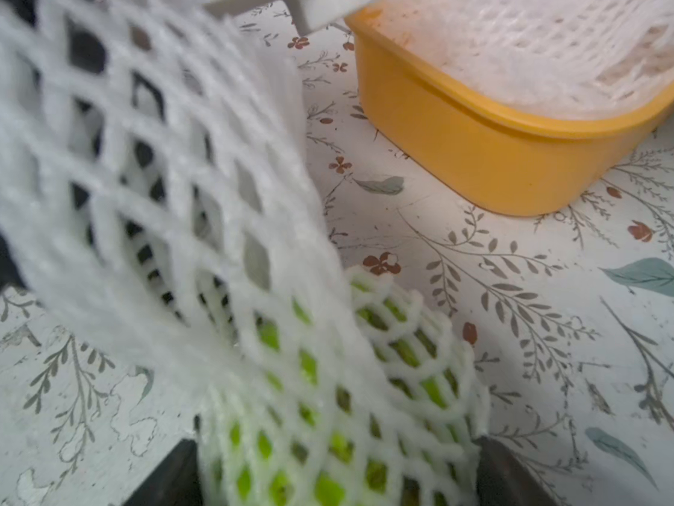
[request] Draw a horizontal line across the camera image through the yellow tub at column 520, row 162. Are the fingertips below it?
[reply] Yes.
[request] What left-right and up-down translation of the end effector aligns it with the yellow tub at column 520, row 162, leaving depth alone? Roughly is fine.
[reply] Right: 7 centimeters and up: 4 centimeters.
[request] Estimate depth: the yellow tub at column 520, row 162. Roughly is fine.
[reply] Approx. 17 centimeters.
